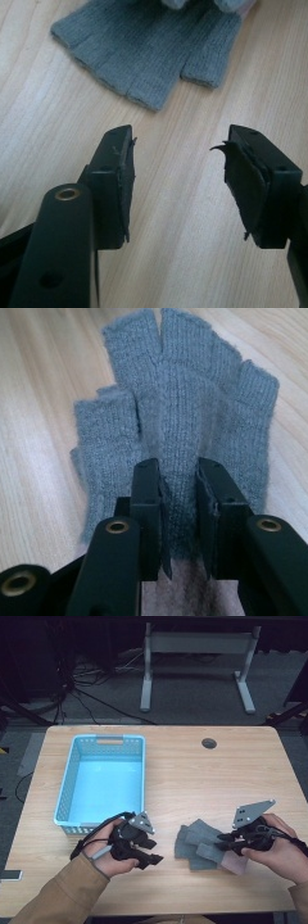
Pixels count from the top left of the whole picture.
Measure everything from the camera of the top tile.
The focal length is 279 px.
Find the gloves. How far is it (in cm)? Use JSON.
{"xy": [146, 44], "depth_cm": 19.2}
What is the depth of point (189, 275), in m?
0.16
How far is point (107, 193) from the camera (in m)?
0.08
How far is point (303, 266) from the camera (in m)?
0.07
